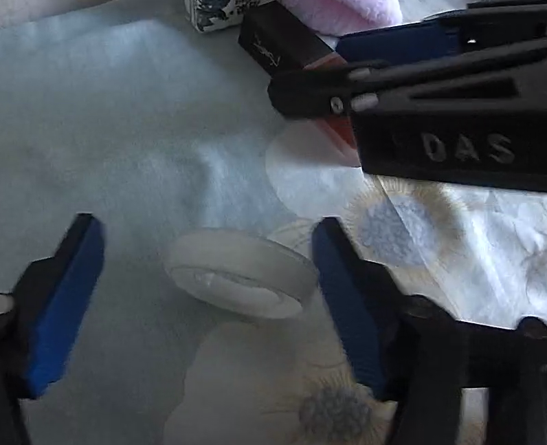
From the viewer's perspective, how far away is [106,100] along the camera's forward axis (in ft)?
0.580

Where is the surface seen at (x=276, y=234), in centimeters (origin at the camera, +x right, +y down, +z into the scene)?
(0.1, 0.5, 16.9)

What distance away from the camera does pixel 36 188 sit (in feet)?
0.498

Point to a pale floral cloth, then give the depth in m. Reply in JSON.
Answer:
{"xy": [83, 135], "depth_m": 0.166}

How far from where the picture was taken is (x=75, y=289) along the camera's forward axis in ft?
0.303

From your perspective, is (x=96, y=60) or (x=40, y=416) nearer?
(x=40, y=416)

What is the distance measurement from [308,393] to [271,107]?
5.01 inches

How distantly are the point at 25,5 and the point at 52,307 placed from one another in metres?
0.183

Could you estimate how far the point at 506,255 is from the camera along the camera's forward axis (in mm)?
193

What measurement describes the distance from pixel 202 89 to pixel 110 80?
45 mm

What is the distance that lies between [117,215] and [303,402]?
99 millimetres

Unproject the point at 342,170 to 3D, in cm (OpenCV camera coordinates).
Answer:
(3.1, -2.3, 18.9)

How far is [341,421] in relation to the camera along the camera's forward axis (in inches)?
5.65

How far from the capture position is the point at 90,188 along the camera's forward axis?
0.158 meters

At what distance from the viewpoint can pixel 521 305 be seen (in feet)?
0.595

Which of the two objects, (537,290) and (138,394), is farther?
(537,290)

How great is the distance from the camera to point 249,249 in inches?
4.30
